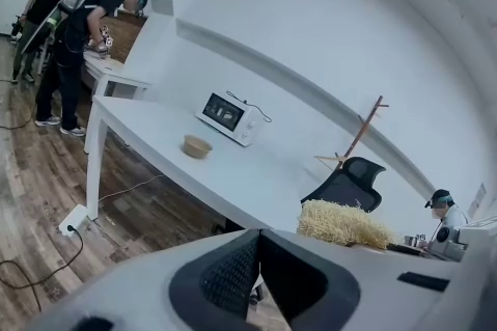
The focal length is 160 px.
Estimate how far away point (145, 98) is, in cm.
133.5
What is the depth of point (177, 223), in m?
1.068
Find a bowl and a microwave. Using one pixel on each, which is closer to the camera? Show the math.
Bowl: pixel (193, 149), depth: about 51.2 cm
Microwave: pixel (240, 120), depth: about 99.5 cm
Depths: 51.2 < 99.5
Closer to the camera: bowl
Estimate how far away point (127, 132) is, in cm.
43.6
